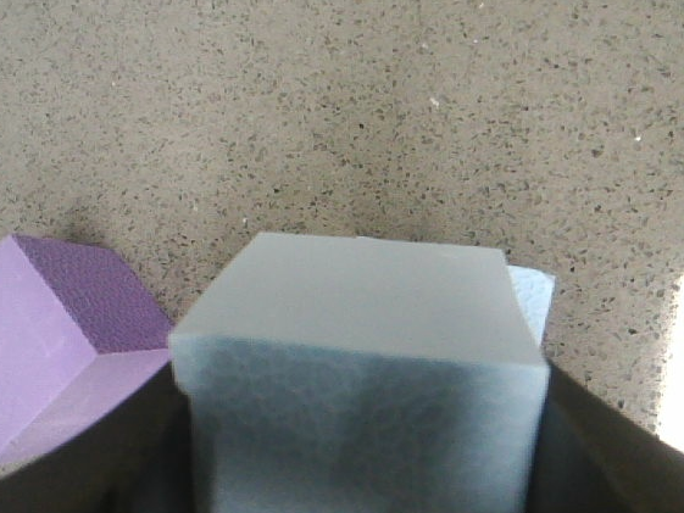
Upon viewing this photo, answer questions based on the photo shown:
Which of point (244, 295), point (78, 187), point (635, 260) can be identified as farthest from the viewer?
point (78, 187)

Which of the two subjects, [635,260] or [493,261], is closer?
[493,261]

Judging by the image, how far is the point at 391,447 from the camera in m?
0.093

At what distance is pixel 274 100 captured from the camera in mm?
265

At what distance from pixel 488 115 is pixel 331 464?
0.180 meters

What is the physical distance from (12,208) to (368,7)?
0.645ft

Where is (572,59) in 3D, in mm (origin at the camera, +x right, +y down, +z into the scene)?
(90, -77, 232)

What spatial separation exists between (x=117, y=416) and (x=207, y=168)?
0.639 ft

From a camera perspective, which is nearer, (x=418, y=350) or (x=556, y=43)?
(x=418, y=350)

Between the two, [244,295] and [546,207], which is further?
[546,207]

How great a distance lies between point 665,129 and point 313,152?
0.450 feet

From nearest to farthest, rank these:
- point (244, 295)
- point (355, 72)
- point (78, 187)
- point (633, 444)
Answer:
point (633, 444), point (244, 295), point (355, 72), point (78, 187)

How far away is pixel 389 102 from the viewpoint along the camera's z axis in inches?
9.86

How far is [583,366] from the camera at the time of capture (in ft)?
0.716

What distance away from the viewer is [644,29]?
22.5 cm

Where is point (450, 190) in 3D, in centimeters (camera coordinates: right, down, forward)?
(4.4, -2.7, 23.9)

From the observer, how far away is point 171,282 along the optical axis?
26.9 cm

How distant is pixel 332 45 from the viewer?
261mm

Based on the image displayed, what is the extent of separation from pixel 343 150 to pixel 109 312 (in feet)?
0.372

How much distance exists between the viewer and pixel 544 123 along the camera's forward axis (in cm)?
23.2

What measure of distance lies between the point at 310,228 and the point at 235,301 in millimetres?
154

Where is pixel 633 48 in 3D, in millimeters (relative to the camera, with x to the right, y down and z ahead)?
(111, -80, 226)

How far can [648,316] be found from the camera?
0.703 feet
